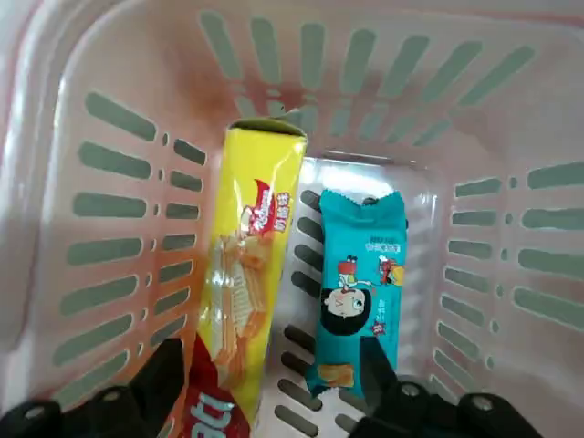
1. To line the hand up with the yellow-orange snack at 265,148, how far left or right, and how far up or down? Use a full sentence.
The in-plane displacement between the gripper axis and the yellow-orange snack at 265,148 amounts to 0.3 cm to the left and 8.5 cm up.
2. If the gripper moves 2.7 cm in the direction it points, is it still short of the teal packet at 366,241, or not?
Yes.
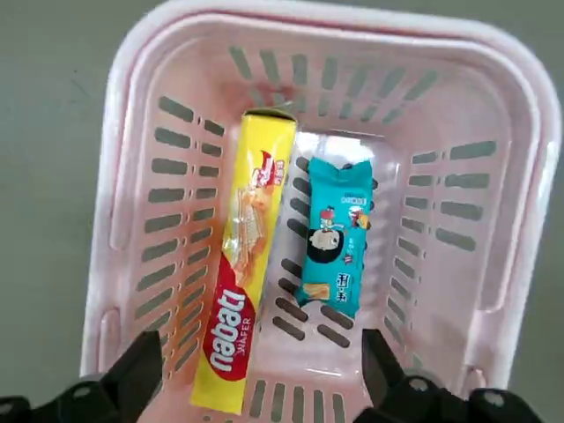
3. To line the hand up with the pink basket at 459,99, how far left or right, and how far up or down? Use a full sentence.
The in-plane displacement between the gripper axis and the pink basket at 459,99 amounts to 10.0 cm to the right and 11.1 cm up.
4. If the gripper moves 8 cm in the direction it points, is it still short of the yellow-orange snack at 267,134, or not?
No.
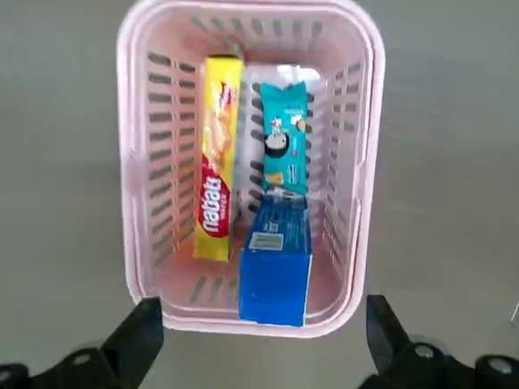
5. To line the hand up with the yellow packet at 223,69, how far left or right, and how far up or down? Use a full sentence.
The in-plane displacement between the gripper axis and the yellow packet at 223,69 amounts to 4.9 cm to the left and 13.1 cm up.
6. If the gripper moves 4.4 cm in the direction it points, is it still short of the blue box at 276,254, or not?
Yes.
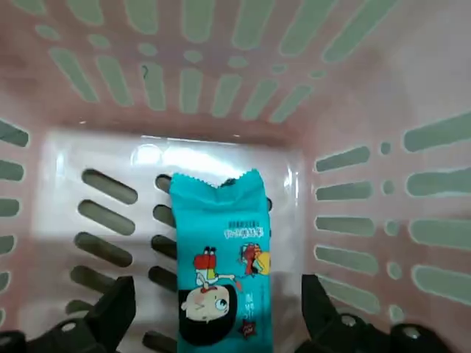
7. To line the hand up with the teal packet at 223,220, how far left or right, and how far up or down? Use a full sentence.
The in-plane displacement between the gripper axis and the teal packet at 223,220 amounts to 0.2 cm to the right and 3.5 cm up.
